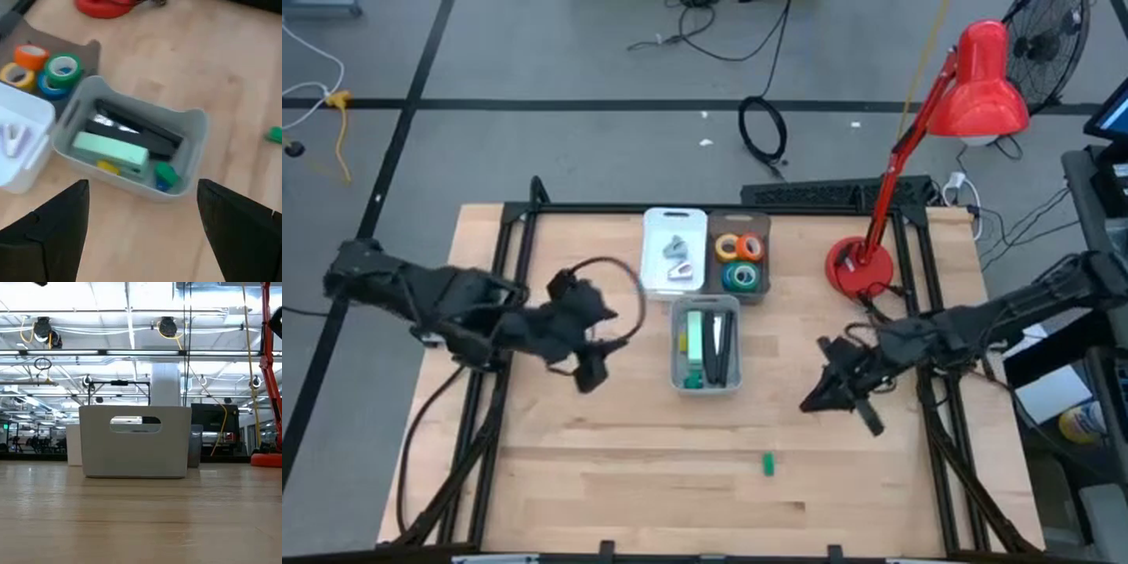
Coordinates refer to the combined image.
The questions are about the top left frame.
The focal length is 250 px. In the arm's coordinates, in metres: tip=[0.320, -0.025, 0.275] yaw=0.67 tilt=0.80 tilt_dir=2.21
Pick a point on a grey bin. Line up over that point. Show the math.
Grey bin: at (126, 182)
Where the gripper would land: (119, 242)
Gap right in the picture ≈ 0.006 m
Gap up in the picture ≈ 0.068 m
Picture right, in the arm's axes = (cos(yaw), sin(yaw)) = (cos(0.67), sin(0.67)) = (0.784, 0.621)
Picture up, in the arm's axes = (-sin(yaw), cos(yaw)) = (-0.621, 0.784)
Move = gap right · picture right + gap up · picture up = 0.006 · (0.784, 0.621) + 0.068 · (-0.621, 0.784) = (-0.038, 0.057) m
New position = tip + move = (0.320, -0.025) + (-0.038, 0.057) = (0.282, 0.032) m
Distance to move = √((-0.038)² + 0.057²) = 0.069 m
Lined up to begin with (within 0.02 m)? 0.069 ≥ 0.02, so no
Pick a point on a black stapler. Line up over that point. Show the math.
Black stapler: at (135, 131)
Where the gripper would land: (119, 242)
Gap right in the picture ≈ 0.026 m
Gap up in the picture ≈ 0.166 m
Picture right, in the arm's axes = (cos(yaw), sin(yaw)) = (cos(0.67), sin(0.67)) = (0.784, 0.621)
Picture up, in the arm's axes = (-sin(yaw), cos(yaw)) = (-0.621, 0.784)
Move = gap right · picture right + gap up · picture up = 0.026 · (0.784, 0.621) + 0.166 · (-0.621, 0.784) = (-0.083, 0.146) m
New position = tip + move = (0.320, -0.025) + (-0.083, 0.146) = (0.237, 0.121) m
Distance to move = √((-0.083)² + 0.146²) = 0.168 m
Lined up to begin with (within 0.02 m)? 0.168 ≥ 0.02, so no
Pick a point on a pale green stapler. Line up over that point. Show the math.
Pale green stapler: at (110, 149)
Where the gripper would land: (119, 242)
Gap right in the picture ≈ -0.014 m
Gap up in the picture ≈ 0.125 m
Picture right, in the arm's axes = (cos(yaw), sin(yaw)) = (cos(0.67), sin(0.67)) = (0.784, 0.621)
Picture up, in the arm's axes = (-sin(yaw), cos(yaw)) = (-0.621, 0.784)
Move = gap right · picture right + gap up · picture up = -0.014 · (0.784, 0.621) + 0.125 · (-0.621, 0.784) = (-0.089, 0.089) m
New position = tip + move = (0.320, -0.025) + (-0.089, 0.089) = (0.231, 0.064) m
Distance to move = √((-0.089)² + 0.089²) = 0.126 m
Lined up to begin with (within 0.02 m)? 0.126 ≥ 0.02, so no
